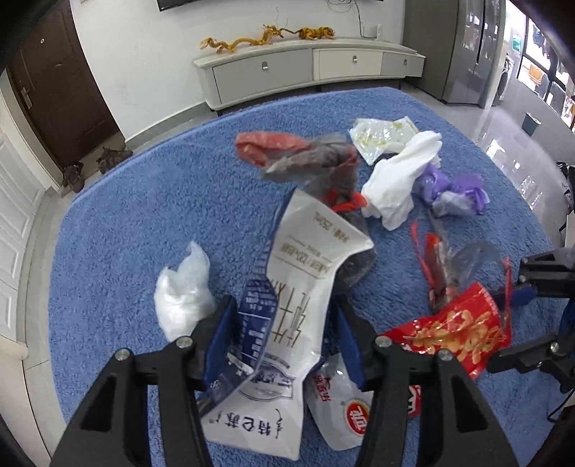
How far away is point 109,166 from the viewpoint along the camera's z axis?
3.416ft

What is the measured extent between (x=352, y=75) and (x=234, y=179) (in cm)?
151.0

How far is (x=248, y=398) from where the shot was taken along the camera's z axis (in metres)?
0.077

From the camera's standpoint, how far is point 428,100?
125.4cm

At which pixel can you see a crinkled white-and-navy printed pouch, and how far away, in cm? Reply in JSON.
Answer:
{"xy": [288, 323], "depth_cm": 9.5}

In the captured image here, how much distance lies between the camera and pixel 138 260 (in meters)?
0.154

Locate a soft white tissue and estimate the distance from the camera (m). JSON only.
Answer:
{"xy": [399, 183], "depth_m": 0.142}

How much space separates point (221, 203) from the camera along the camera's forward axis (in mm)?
176

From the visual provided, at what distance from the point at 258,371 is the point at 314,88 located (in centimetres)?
162.9

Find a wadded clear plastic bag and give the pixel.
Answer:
(183, 290)

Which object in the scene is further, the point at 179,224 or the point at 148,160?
the point at 148,160

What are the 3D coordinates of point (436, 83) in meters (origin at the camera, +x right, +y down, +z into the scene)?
(1.323, -1.384, 1.187)

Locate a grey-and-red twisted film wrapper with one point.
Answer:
[305,158]

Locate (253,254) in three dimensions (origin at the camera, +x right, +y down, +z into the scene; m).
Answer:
(-0.021, 0.009, 0.150)

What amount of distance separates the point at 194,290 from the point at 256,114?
0.237 meters

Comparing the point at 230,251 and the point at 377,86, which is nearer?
the point at 230,251

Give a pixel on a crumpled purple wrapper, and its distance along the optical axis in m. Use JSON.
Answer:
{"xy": [452, 190], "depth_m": 0.136}

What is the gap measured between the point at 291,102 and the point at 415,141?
18.4cm

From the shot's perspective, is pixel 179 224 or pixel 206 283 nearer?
pixel 206 283

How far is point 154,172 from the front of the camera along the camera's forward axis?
0.684 ft

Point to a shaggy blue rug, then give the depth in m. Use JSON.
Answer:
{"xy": [137, 222], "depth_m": 0.174}

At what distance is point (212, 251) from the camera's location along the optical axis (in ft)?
0.503

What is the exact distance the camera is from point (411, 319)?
11.8cm
